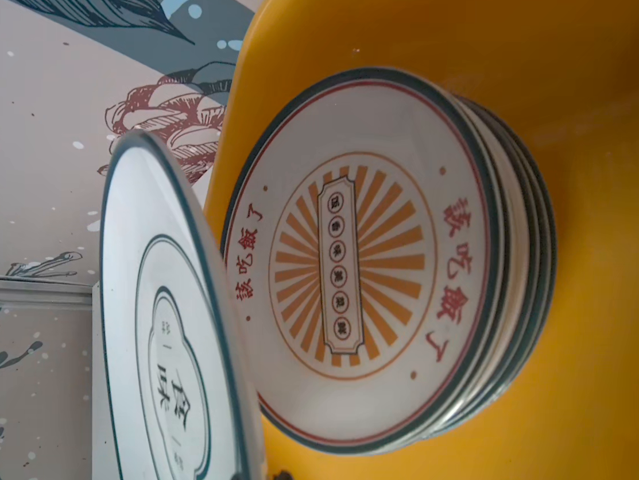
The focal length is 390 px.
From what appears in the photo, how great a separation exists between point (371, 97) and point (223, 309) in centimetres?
15.4

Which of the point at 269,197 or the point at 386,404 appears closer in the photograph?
the point at 386,404

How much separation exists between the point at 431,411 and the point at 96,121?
0.369 m

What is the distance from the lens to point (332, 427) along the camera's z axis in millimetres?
188

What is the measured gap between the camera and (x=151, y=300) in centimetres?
16.2

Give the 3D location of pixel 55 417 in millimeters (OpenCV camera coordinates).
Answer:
(-476, 299, 615)

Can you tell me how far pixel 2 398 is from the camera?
56.9cm

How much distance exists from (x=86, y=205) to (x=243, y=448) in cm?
50.2

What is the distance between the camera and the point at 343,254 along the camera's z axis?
211 mm

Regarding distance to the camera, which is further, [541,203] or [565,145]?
[565,145]

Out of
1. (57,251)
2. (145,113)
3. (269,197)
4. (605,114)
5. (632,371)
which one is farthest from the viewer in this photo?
(57,251)

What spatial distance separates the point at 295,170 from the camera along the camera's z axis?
0.244 meters

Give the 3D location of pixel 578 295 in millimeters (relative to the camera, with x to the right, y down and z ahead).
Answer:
(107, 23, 181)

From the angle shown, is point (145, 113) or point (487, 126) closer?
point (487, 126)

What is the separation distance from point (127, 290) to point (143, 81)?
0.220 m

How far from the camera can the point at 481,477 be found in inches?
7.57

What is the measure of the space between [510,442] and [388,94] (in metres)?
0.161

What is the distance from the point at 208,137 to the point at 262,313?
22.7cm

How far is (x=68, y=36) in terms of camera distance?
0.279 metres

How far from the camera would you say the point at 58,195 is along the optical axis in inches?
17.37

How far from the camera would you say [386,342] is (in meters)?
0.185

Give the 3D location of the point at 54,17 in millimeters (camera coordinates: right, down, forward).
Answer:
(-192, -150, 264)

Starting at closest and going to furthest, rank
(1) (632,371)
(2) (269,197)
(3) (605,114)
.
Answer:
(1) (632,371) → (3) (605,114) → (2) (269,197)
